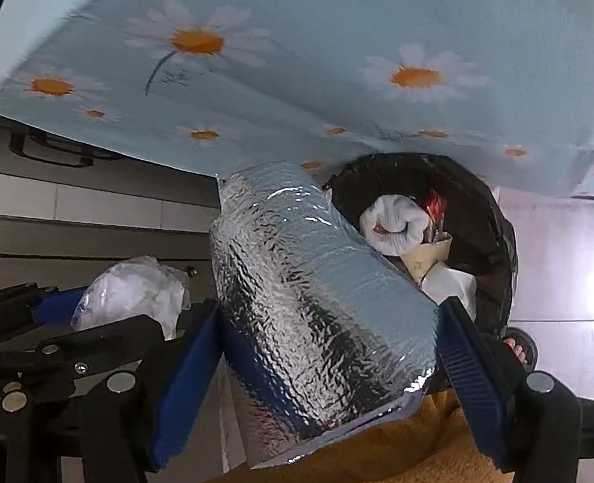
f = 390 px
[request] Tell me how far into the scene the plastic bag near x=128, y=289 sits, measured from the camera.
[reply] Approximately 16.0 cm
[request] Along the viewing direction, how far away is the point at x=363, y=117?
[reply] Approximately 23.6 cm
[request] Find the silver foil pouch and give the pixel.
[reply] x=313, y=302
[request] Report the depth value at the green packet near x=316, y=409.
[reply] I don't see a green packet.
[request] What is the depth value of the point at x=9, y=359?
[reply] Approximately 10.9 cm
